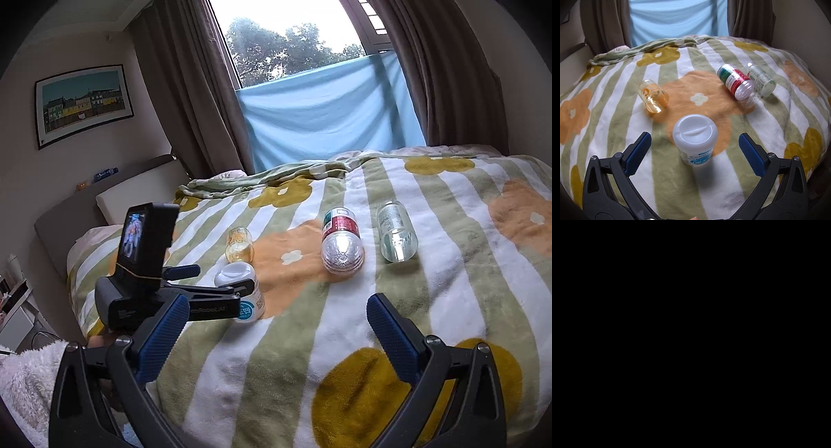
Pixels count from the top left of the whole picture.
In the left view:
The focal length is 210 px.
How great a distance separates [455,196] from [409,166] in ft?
0.69

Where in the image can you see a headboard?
(69,206)

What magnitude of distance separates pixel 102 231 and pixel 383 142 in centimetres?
153.9

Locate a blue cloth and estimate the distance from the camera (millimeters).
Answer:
[328,114], 1074 millimeters

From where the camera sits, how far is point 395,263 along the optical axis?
0.29m

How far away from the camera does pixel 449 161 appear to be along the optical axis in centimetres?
45.3

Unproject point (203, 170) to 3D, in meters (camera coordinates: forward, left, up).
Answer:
(1.320, 0.489, 0.436)

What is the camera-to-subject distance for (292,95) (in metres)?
1.07

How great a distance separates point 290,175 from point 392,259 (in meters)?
0.62

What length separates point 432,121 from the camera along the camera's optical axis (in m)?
0.73

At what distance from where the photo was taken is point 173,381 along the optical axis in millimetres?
214

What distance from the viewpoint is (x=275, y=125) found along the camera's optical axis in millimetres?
1204

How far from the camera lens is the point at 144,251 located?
15.6cm

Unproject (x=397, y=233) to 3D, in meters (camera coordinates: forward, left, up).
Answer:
(0.273, -0.177, 0.002)

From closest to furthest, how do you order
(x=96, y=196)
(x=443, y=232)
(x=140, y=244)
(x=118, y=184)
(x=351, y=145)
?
(x=140, y=244) → (x=443, y=232) → (x=96, y=196) → (x=118, y=184) → (x=351, y=145)

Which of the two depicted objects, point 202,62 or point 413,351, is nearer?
point 413,351

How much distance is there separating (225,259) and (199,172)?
1041 millimetres

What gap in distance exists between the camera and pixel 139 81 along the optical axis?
1.04m

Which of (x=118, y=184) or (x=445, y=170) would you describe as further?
(x=118, y=184)
